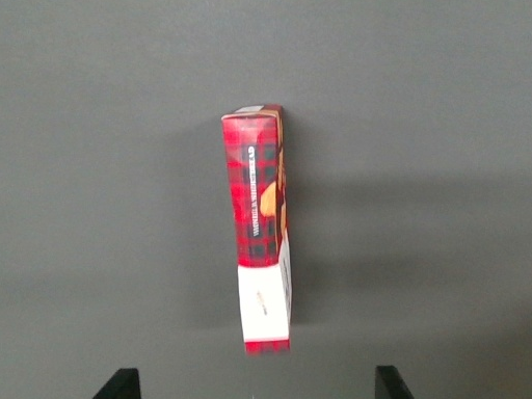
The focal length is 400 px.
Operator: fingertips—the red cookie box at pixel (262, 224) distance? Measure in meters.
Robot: 0.165 m.
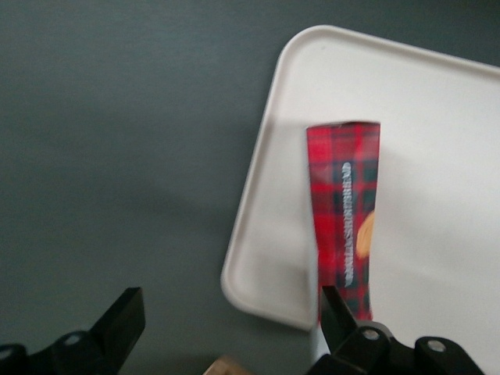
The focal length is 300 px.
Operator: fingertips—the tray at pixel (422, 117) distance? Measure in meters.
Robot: 0.213 m.
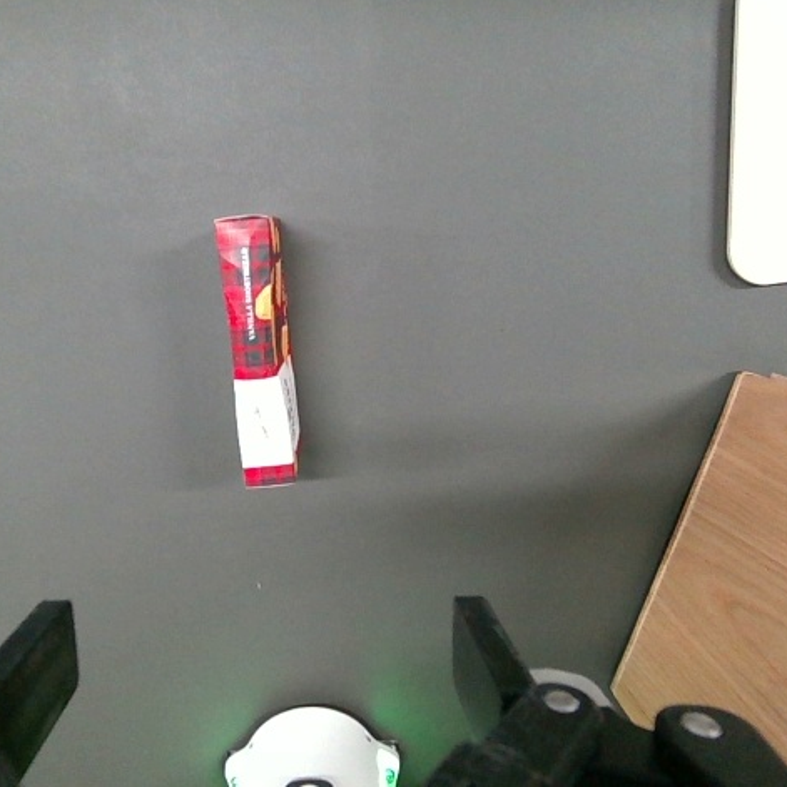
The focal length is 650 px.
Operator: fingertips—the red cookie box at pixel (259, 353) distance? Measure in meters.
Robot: 0.342 m.
